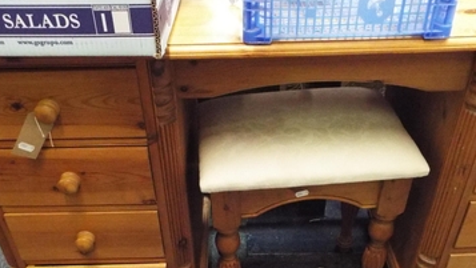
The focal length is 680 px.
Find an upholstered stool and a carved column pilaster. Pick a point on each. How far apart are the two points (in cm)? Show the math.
Upholstered stool: at (306, 167), depth: about 142.2 cm
Carved column pilaster: at (174, 175), depth: about 141.9 cm
Gap across the image: about 27.7 cm
Depth gap = 142.2 - 141.9 = 0.3 cm
Total distance = sqrt(gap across the image^2 + depth gap^2) = sqrt(27.7^2 + 0.3^2) = 27.7 cm
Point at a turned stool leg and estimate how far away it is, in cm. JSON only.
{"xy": [228, 248], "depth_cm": 159.1}
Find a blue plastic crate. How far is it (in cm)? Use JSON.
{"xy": [350, 3], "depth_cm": 123.8}
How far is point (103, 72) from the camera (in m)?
1.266
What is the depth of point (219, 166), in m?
1.430
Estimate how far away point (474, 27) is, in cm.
128.1
